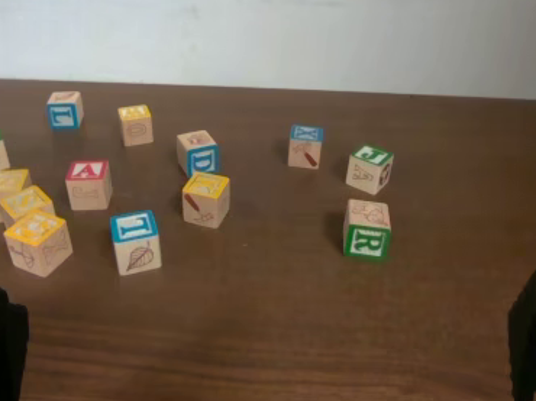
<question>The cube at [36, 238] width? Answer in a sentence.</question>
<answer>The physical width of the cube at [36, 238] comes out to 4.6 cm.</answer>
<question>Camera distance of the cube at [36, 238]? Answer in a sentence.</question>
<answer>The distance from the camera to the cube at [36, 238] is 31.9 cm.</answer>
